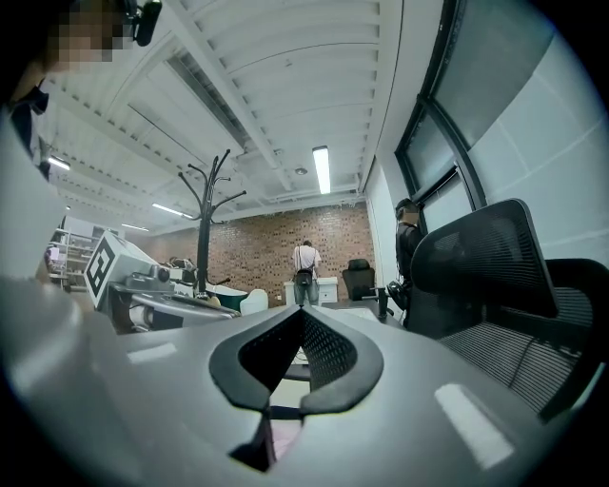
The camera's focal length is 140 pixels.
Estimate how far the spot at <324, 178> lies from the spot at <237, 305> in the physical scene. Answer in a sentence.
I get 3.04m.
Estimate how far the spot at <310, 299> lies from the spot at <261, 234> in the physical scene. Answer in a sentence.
I get 2.04m.
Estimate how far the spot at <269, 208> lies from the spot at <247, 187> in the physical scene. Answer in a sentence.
I get 0.97m.
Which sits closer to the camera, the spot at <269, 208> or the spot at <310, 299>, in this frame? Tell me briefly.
Looks like the spot at <310, 299>.
